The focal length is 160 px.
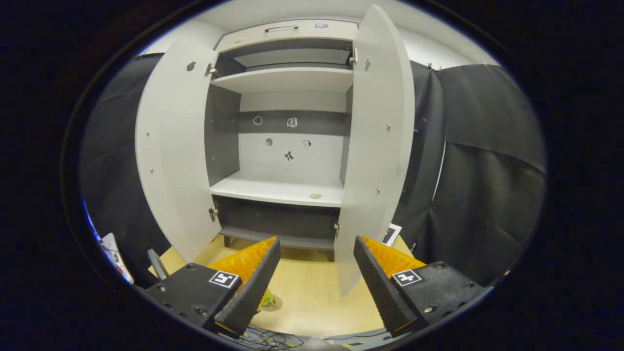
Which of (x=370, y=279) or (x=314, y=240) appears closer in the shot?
(x=370, y=279)

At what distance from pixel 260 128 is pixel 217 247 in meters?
0.692

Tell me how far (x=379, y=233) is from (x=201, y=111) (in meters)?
0.604

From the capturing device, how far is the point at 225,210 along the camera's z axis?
0.629m

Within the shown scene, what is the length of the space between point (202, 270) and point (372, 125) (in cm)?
30.4

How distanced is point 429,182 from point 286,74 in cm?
110.9

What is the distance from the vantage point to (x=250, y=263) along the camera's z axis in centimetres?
9.4

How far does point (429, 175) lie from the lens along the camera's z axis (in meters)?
0.872

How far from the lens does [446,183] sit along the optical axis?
30.65 inches

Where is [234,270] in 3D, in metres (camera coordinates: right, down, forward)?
(-0.054, 0.072, 0.081)

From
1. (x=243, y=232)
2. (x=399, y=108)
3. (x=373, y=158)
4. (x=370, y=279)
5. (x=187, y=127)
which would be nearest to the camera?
(x=370, y=279)

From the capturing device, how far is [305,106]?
2.039 ft

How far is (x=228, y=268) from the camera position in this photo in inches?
3.17

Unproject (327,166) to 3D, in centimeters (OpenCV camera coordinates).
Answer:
(6.9, -6.7, 71.7)

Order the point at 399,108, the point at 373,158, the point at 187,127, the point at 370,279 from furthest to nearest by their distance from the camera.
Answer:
1. the point at 187,127
2. the point at 373,158
3. the point at 399,108
4. the point at 370,279

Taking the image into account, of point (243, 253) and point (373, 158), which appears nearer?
point (243, 253)

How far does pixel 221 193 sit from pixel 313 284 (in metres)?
0.502

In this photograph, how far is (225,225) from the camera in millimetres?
616

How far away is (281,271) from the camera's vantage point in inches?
19.12

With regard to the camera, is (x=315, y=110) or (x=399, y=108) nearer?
(x=399, y=108)

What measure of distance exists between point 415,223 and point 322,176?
90.1 centimetres

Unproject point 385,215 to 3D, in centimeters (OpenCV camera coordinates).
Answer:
(9.6, 5.4, 18.6)

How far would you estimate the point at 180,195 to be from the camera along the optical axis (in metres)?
0.338
